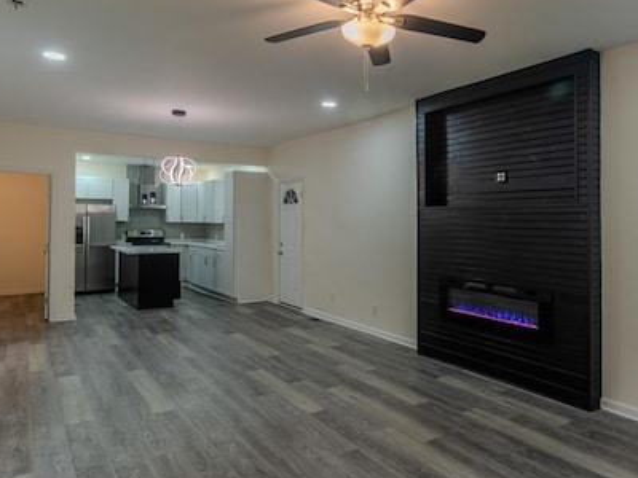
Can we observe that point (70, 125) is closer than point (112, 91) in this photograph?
No

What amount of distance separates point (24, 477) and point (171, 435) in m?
0.78

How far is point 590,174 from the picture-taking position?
132 inches

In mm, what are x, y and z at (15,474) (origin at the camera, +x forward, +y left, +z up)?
(2983, 1678, -1316)

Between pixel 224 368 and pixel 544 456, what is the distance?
3.02m

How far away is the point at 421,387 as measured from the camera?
13.2ft

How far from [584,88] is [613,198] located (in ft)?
2.85

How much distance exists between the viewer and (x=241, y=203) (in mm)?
8323

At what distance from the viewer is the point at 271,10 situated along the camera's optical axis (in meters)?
2.95

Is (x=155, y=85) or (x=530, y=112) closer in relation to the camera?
(x=530, y=112)

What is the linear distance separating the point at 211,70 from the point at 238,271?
458 cm

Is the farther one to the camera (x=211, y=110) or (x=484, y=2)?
(x=211, y=110)

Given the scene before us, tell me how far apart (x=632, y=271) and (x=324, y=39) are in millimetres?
2808

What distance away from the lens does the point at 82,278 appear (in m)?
9.65

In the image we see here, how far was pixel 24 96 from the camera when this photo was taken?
5.36 meters

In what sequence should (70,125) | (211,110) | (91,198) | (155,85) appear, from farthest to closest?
(91,198) → (70,125) → (211,110) → (155,85)

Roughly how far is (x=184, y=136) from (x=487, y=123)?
4801 millimetres

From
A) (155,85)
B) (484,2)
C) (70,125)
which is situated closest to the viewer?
(484,2)

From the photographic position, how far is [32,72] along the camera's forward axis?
4455 mm

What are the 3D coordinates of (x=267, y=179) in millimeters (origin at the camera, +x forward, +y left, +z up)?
(8554, 865, 1065)

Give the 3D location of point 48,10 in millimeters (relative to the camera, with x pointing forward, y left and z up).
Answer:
(3125, 1627, 1406)

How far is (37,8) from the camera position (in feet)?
10.2

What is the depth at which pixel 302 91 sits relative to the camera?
15.6 ft
